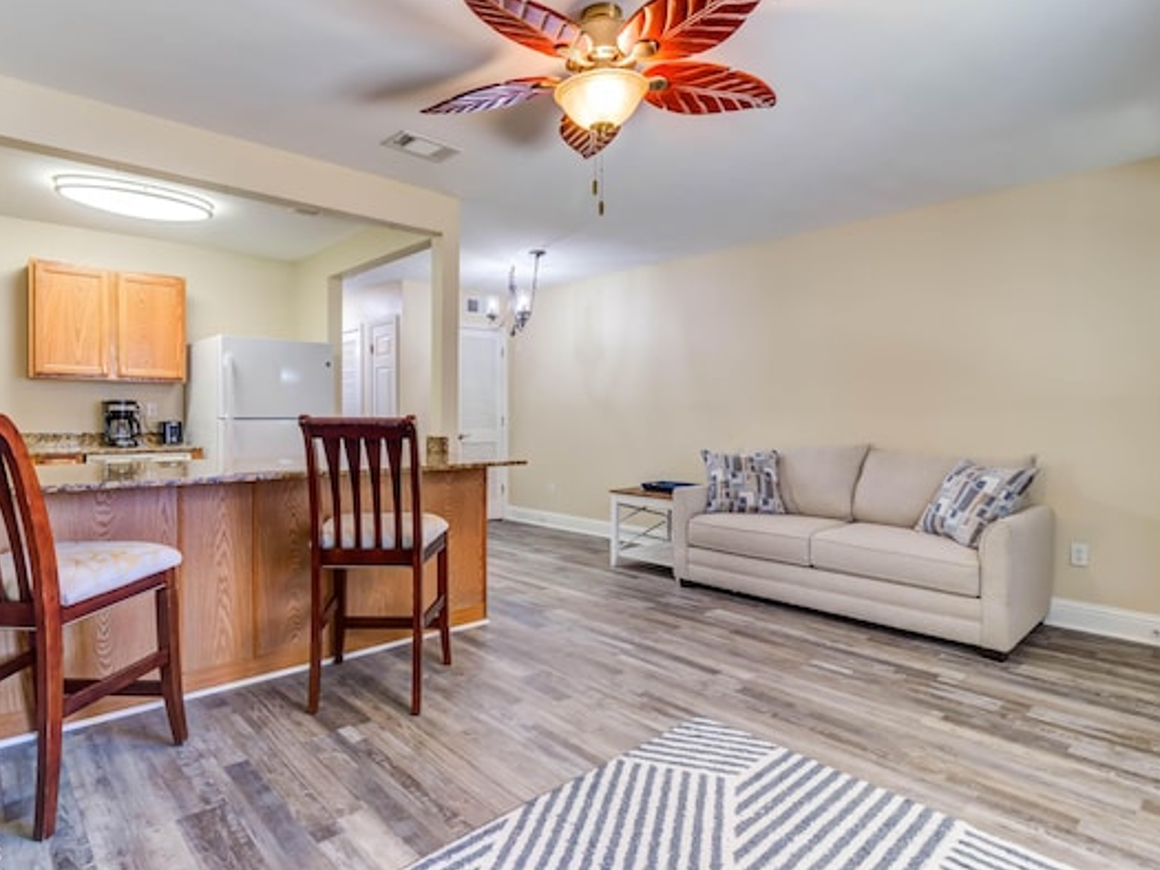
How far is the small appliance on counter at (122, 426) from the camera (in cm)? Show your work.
Edges: (122, 399), (122, 447)
Physical size ≈ 34.2 cm
Size in the image = 447 - 399 = 48 px
Focal length ≈ 650 px
Distance from the camera = focal length × physical size / size in the image = 650 × 34.2 / 48 = 463.1 cm
